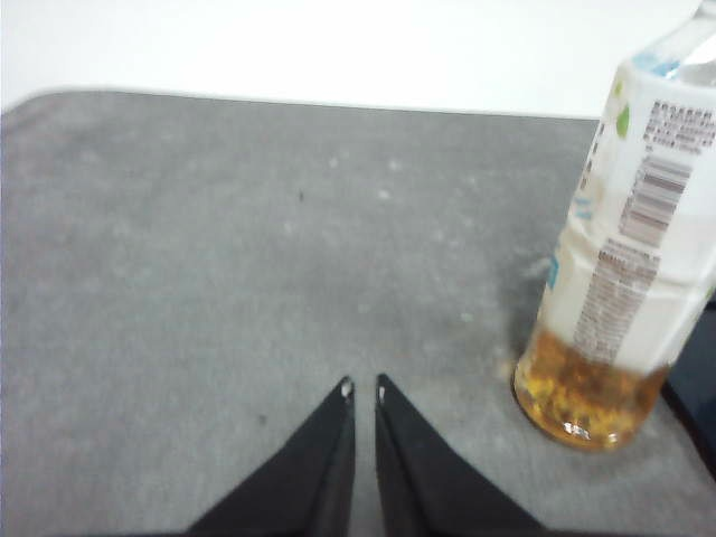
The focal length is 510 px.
<question>The bare gray table at [225, 247] vs the pale bottle at [627, 257]: how much deeper into the scene is the first?</question>
<answer>around 17.5 centimeters</answer>
<question>Work out how far the point at [643, 165] is from the camera's viewpoint.</question>
<answer>around 18.4 centimeters</answer>
<question>What's the range from the camera to the point at [374, 217]?</question>
<answer>around 43.5 centimeters</answer>
<question>What's the camera's distance to the point at [521, 190]?</question>
<answer>around 50.4 centimeters</answer>
